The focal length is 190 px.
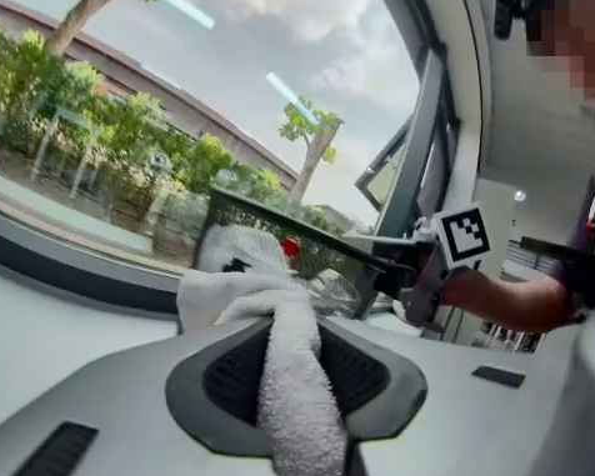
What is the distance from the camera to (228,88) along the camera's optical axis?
0.415m

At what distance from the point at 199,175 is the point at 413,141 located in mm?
1068

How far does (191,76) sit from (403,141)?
3.818 ft

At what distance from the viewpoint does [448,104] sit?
1.259m

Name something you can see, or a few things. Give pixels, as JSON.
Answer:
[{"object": "cloth", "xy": [293, 385]}, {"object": "bin", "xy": [298, 239]}]

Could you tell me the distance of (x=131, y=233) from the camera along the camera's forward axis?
15.09 inches

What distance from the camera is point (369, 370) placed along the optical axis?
0.211 feet

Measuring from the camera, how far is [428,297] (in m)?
0.206

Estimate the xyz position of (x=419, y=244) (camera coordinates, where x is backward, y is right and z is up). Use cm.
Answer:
(-20.1, 14.2, -0.8)

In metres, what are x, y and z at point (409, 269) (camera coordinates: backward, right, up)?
(-0.217, 0.139, -0.040)

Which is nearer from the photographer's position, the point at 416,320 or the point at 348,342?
the point at 348,342

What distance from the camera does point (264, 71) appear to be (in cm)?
45.3

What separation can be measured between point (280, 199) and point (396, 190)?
634 mm

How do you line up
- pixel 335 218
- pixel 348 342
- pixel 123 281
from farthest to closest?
1. pixel 335 218
2. pixel 123 281
3. pixel 348 342

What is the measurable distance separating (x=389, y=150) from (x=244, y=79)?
3.197 feet

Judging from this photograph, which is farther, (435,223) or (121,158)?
(121,158)

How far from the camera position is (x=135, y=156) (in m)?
0.339

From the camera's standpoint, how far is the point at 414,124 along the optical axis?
897 millimetres
